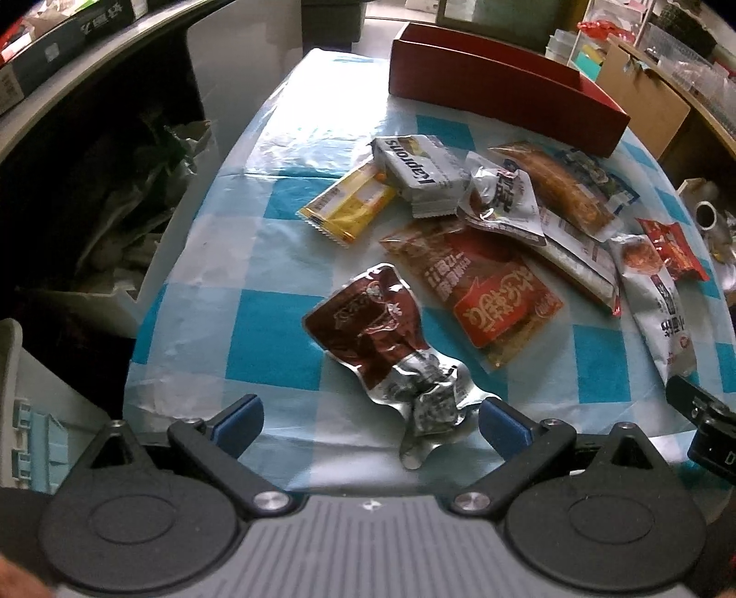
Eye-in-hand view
Quick one: depth of the yellow bar near (347, 209)? No need to be exact.

0.22 m

What depth would a depth sensor at the camera report for the white wafer pack near (423, 172)? No need to be exact.

0.22 m

Now find how far the yellow bar near (347, 209) is from the blue-and-white checked table near (272, 340). No need to be exact.

0.10 m

please estimate depth for the dark red foil pouch near (368, 317)
No need to be exact.

0.18 m

